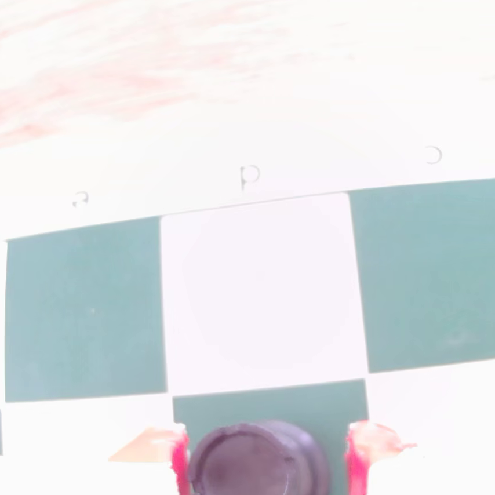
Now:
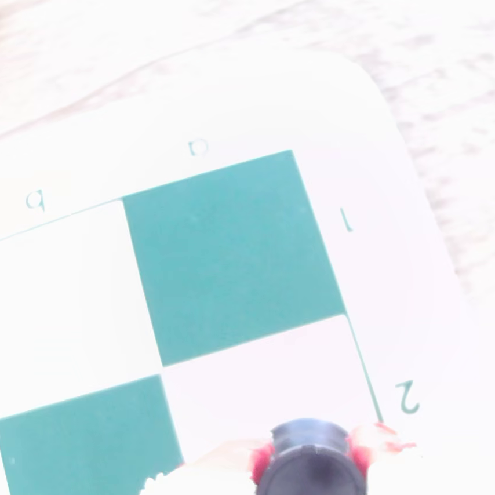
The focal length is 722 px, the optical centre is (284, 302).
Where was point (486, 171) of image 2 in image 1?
out of view
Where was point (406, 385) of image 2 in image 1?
out of view
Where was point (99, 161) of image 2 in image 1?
out of view
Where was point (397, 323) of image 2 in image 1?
out of view
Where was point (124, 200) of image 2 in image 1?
out of view
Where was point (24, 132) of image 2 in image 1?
out of view
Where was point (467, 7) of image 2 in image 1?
out of view
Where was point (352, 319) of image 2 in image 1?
out of view
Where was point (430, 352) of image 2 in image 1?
out of view
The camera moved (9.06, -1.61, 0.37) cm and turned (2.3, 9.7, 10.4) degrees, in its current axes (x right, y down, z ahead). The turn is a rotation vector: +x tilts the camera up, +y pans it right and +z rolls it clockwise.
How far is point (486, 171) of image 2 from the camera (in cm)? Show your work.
Same point in image 1: out of view, so can't triangulate
Depth ≈ 14.7 cm
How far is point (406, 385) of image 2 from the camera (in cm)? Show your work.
Same point in image 1: out of view, so can't triangulate
Depth ≈ 13.4 cm
